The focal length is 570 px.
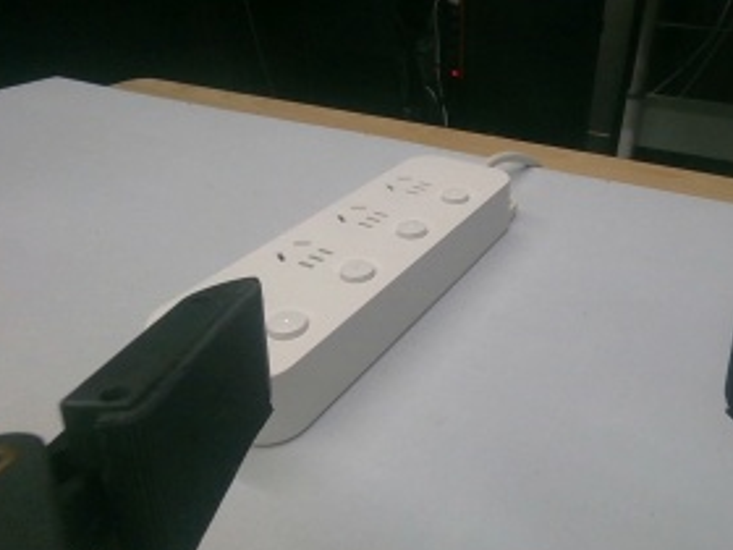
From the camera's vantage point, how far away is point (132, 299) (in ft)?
0.947

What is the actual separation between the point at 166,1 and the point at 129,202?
3.538 ft

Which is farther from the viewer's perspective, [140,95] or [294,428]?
[140,95]

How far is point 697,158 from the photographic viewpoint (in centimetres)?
165.6

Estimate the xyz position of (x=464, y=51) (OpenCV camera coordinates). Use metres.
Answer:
(0.351, -0.796, 1.986)

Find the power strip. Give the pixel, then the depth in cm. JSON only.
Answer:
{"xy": [370, 263], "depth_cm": 24.7}

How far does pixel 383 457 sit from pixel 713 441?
0.118 metres

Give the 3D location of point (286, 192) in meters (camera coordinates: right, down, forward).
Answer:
(-0.052, -0.055, 0.386)

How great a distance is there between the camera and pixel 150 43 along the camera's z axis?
1.255 metres

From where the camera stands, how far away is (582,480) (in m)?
0.182

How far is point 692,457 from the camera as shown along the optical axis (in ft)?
0.608

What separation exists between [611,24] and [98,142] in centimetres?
169.3

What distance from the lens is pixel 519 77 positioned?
75.66 inches

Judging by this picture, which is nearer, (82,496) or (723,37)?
(82,496)

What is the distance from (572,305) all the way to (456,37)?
1929mm

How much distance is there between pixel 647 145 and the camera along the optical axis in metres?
1.619

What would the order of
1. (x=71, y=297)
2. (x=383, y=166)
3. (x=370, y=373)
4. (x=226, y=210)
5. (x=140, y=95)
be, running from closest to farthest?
1. (x=370, y=373)
2. (x=71, y=297)
3. (x=226, y=210)
4. (x=383, y=166)
5. (x=140, y=95)

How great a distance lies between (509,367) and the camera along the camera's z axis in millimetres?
230
